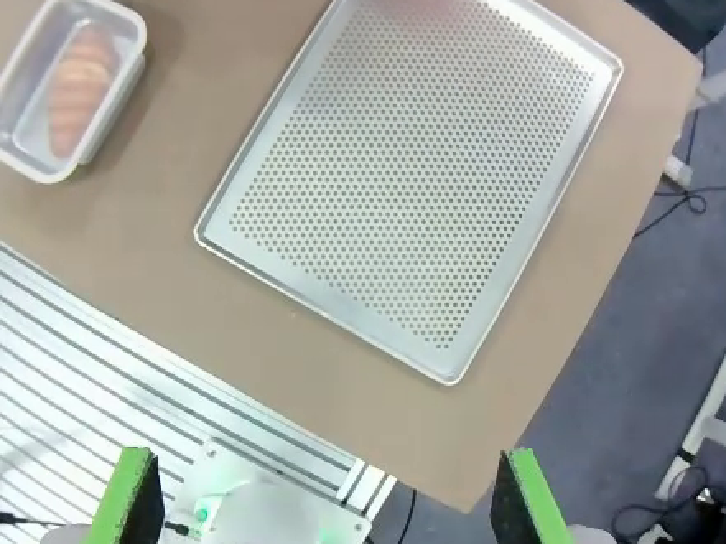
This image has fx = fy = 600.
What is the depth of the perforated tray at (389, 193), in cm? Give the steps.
Real size ≈ 30.8 cm
Opposite edges: (285, 74), (544, 225)
Apparent size = sqrt((544 - 285)^2 + (225 - 74)^2) = 300 px
Distance from the camera = focal length * real size / apparent size = 600 * 30.8 / 300 = 61.6 cm
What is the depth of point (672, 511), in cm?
149.7
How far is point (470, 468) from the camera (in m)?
0.60
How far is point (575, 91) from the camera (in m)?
0.59
